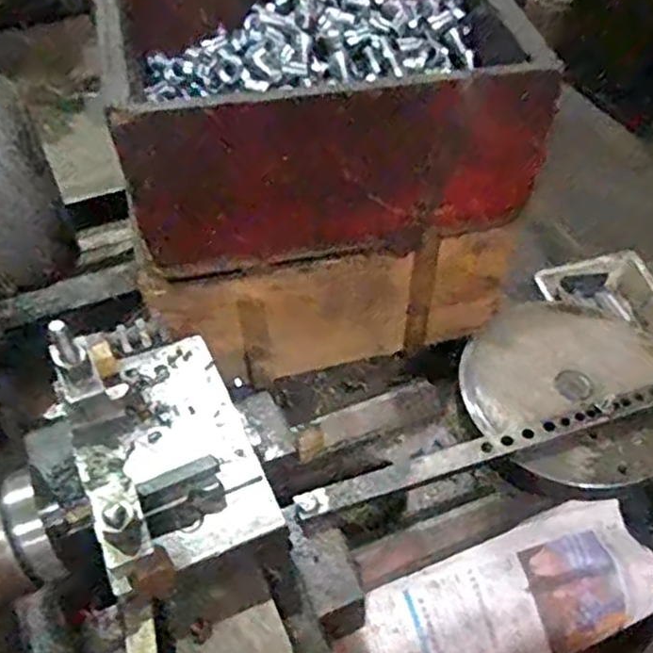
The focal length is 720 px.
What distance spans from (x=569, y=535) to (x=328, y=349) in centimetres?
30.2

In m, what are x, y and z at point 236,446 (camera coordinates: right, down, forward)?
(-0.062, 0.084, 0.495)

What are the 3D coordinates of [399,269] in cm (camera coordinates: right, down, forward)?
(7.0, -5.2, 69.3)

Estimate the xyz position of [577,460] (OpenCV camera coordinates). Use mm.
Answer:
(196, 105, 544)

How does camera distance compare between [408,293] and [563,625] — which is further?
[408,293]

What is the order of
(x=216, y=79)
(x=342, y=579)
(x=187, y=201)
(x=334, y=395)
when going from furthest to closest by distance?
(x=334, y=395)
(x=216, y=79)
(x=187, y=201)
(x=342, y=579)

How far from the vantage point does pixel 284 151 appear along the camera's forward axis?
1.910 ft

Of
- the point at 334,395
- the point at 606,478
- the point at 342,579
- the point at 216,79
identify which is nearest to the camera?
the point at 342,579

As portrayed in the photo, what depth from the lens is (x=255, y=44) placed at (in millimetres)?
673

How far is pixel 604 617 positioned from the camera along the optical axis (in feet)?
1.954

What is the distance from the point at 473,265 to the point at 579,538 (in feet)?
0.918

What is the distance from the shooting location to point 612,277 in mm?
835

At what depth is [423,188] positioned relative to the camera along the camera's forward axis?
630mm

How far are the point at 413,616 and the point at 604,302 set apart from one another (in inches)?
17.82

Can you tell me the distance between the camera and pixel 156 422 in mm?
507

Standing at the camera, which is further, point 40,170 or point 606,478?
point 40,170

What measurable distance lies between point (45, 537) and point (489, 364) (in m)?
0.368

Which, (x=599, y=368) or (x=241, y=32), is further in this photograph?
(x=241, y=32)

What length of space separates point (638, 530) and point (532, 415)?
0.185 metres

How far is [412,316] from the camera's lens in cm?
74.4

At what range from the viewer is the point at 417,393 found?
1.995ft

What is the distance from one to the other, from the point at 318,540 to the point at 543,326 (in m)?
0.282

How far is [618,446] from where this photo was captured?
0.549m
